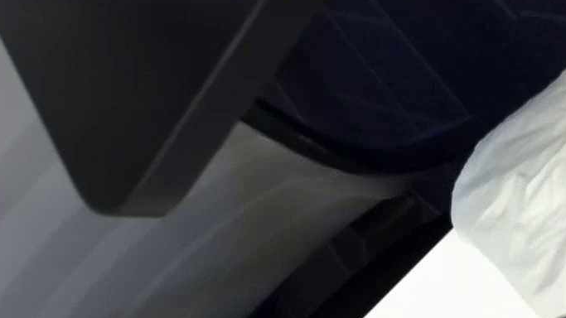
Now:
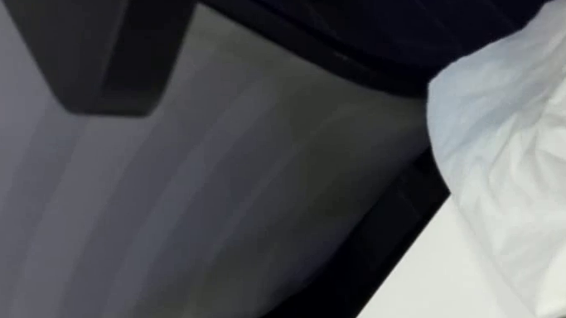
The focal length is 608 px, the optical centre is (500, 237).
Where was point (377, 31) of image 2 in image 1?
[319, 86]
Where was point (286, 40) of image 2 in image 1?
[255, 121]
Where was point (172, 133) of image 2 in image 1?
hidden
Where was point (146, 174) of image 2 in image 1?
[88, 224]
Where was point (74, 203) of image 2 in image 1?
[7, 247]
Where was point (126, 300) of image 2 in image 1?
out of view
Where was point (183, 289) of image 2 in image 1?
out of view
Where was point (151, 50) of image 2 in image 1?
[182, 171]
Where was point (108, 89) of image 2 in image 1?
[139, 198]
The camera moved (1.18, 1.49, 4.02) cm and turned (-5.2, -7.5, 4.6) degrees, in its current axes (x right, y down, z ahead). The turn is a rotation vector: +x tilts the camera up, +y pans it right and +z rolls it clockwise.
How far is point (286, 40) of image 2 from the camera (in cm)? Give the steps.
Same point in image 1: (255, 121)
Lens distortion: small
With the camera's turn undone = (255, 121) rotated by (5.2, 7.5, -4.6) degrees = (329, 86)
Disparity in y = 86 − 40 = 46 px
Pixels from centre = 86 − 237 = -151 px
Depth = (focal length × move down − pixels from centre × move ahead) ÷ disparity = (608 × 1.49 − (-151) × 4.02) ÷ 46 = (905.92 − (-607.02)) ÷ 46 = 1512.94 ÷ 46 = 32.9 cm
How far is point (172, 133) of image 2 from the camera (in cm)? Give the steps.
Same point in image 1: hidden, so can't triangulate
Depth ≈ 39.7 cm
